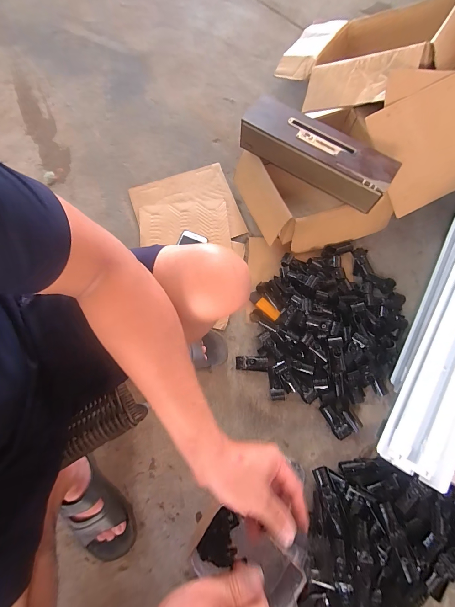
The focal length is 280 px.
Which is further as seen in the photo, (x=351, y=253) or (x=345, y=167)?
(x=351, y=253)

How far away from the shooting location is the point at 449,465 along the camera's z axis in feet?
1.643

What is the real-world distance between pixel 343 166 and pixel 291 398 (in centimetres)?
57.2

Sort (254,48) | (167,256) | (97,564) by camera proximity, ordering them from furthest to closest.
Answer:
(254,48) > (97,564) > (167,256)

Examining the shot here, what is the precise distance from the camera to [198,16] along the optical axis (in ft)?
3.474

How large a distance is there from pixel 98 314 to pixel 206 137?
2.789 feet

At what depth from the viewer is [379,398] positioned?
707 mm

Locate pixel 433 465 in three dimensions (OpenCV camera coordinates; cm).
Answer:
(36.1, 28.4, 49.7)

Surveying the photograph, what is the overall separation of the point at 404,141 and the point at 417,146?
0.130 feet

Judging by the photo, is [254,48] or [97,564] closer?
[97,564]

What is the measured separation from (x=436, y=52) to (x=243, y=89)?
58.5 centimetres

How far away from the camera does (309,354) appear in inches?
27.41

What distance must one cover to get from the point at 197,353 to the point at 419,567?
0.625 metres

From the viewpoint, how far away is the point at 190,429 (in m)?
0.310

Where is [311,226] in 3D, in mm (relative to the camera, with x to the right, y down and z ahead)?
(213, -196, 697)

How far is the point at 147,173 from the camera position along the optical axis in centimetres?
87.6

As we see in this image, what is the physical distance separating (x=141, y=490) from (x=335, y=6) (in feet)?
6.305

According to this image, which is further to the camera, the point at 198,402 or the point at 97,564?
the point at 97,564

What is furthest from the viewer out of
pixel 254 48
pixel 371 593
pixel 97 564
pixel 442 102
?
pixel 254 48

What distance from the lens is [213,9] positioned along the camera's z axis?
1082mm

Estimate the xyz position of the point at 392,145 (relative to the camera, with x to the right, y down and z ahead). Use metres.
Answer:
(0.424, -0.406, 0.700)

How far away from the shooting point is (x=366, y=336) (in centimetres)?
67.6

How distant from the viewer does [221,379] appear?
2.314 feet
